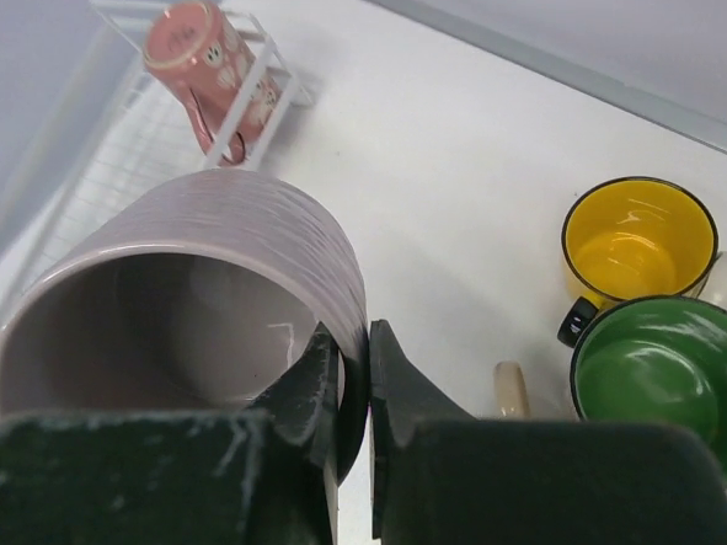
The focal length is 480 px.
| pixel of the yellow mug | (639, 238) |
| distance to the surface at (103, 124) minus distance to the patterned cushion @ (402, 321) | no patterned cushion in view |
